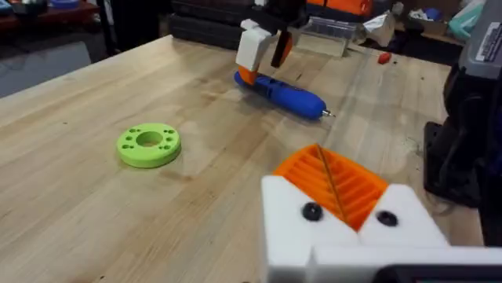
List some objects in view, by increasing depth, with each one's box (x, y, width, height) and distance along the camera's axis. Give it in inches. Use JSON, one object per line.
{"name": "orange object", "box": [274, 145, 114, 86], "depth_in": 5.3}
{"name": "green round disc", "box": [116, 123, 65, 45], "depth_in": 17.2}
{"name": "blue screwdriver", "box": [235, 72, 99, 48], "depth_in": 20.1}
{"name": "orange object", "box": [238, 65, 19, 21], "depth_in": 20.6}
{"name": "black case", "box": [169, 14, 74, 36], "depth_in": 30.4}
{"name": "small red object", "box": [378, 53, 13, 11], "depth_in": 31.2}

